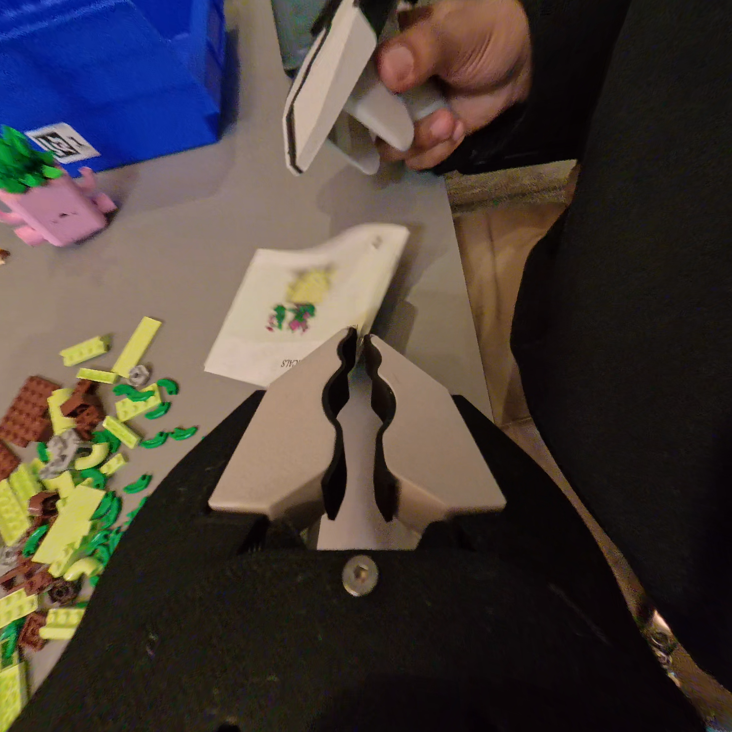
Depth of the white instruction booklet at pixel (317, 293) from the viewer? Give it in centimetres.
About 22.7 cm.
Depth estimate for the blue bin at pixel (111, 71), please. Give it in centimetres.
About 23.0 cm.
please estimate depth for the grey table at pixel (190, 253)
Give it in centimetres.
About 26.0 cm.
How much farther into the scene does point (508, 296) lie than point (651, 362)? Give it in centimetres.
About 8.7 cm.
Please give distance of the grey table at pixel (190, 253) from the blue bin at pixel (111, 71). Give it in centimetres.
About 13.6 cm.
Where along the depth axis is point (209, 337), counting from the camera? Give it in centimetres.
About 23.2 cm.
